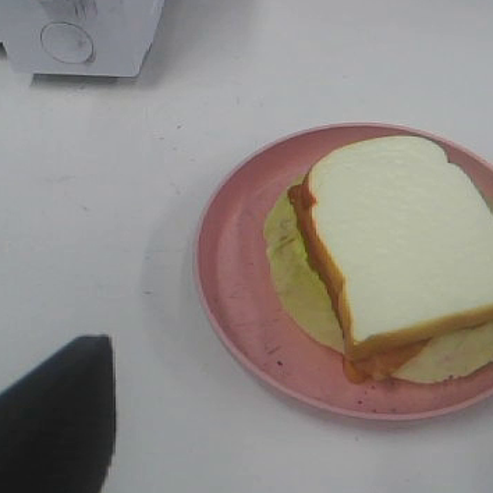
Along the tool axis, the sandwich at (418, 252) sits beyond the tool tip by 23.8 cm.
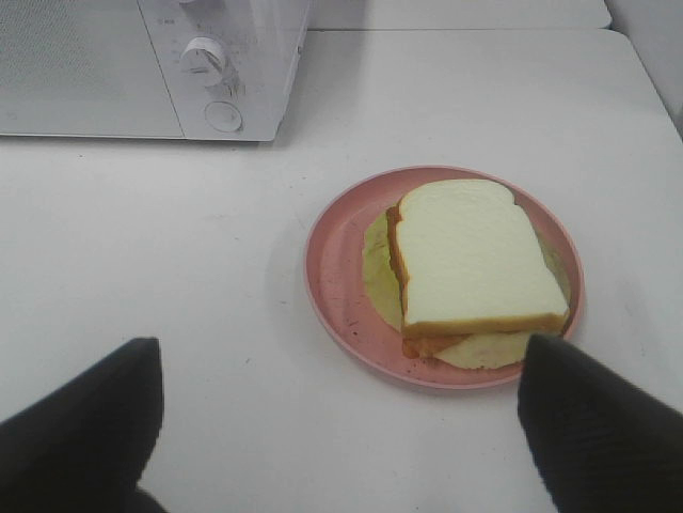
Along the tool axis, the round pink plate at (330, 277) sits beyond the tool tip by 29.2 cm.
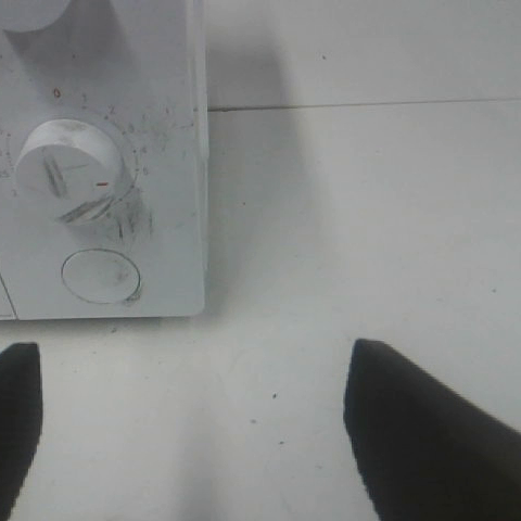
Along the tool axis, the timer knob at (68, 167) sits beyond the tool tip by 8.4 cm.
